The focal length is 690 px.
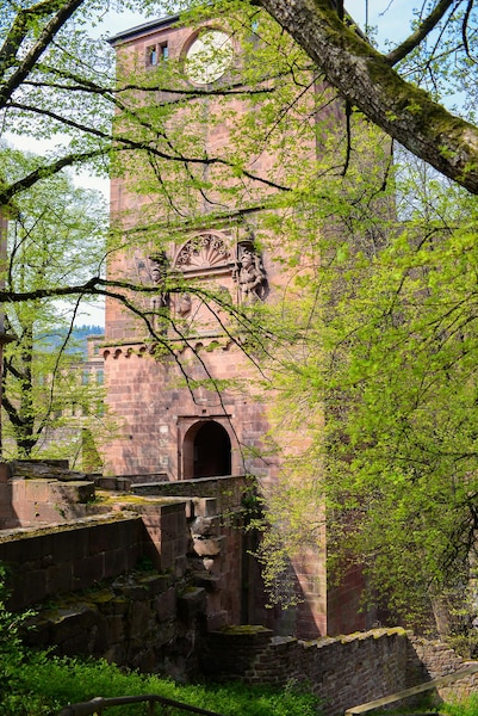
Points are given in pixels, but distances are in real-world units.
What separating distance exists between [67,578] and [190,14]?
6741 mm

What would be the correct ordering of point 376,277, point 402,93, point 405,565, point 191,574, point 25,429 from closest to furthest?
point 402,93
point 376,277
point 191,574
point 405,565
point 25,429

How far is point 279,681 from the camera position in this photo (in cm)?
990

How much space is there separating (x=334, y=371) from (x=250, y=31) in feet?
17.1

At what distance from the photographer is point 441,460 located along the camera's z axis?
9.53 meters

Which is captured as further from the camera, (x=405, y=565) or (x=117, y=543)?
(x=405, y=565)

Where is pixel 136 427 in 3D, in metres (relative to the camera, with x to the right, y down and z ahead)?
(-2.95, 2.01, 20.02)

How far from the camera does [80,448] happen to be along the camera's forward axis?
2089 centimetres

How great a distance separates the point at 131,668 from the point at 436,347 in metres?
4.75

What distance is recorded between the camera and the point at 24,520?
1004cm

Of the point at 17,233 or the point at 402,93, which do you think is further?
the point at 17,233

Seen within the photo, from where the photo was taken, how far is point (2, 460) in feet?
36.6

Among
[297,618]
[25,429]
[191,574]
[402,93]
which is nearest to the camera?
[402,93]

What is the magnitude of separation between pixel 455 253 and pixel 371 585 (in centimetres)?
1337

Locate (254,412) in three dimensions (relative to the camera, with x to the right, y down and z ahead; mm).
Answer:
(398, 1395, 17833)

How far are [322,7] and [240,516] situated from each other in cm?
1328

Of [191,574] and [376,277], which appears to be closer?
[376,277]

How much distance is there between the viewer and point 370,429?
24.7ft

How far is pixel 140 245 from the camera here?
35.1 feet

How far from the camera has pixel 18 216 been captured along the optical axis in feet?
41.7

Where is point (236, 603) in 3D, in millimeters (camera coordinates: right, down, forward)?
(-56, 5753, 16273)

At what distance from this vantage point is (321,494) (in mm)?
14653

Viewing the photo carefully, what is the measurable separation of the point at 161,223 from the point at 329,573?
368 inches
